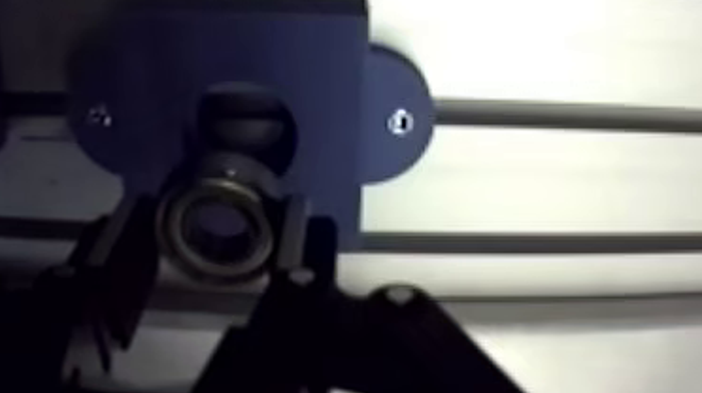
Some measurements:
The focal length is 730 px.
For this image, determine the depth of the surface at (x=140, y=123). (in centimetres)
Approximately 21.6 cm.

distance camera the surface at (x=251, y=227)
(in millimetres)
The surface at (x=251, y=227) sits about 178 mm away.

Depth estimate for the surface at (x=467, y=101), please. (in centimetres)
It's 23.6 cm away.

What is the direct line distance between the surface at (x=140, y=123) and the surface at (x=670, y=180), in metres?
approx 0.185 m

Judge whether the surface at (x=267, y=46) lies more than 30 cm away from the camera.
No

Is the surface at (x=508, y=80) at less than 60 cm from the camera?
Yes

